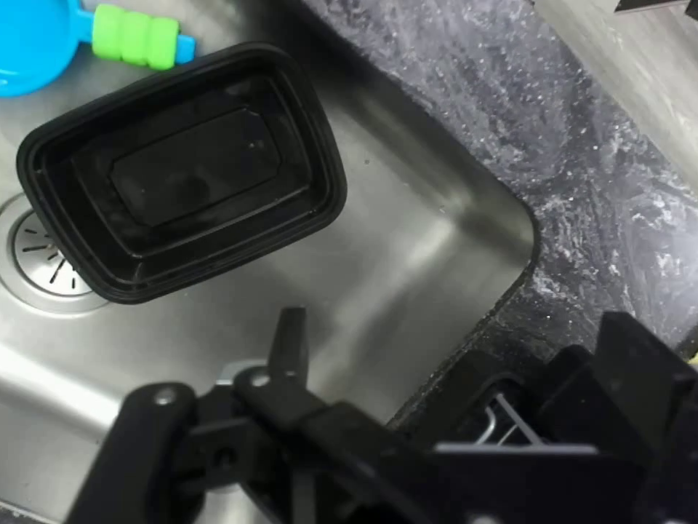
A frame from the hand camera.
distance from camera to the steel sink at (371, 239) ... 49 cm
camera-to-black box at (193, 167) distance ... 44 cm
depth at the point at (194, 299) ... 48 cm
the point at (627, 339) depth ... 14 cm
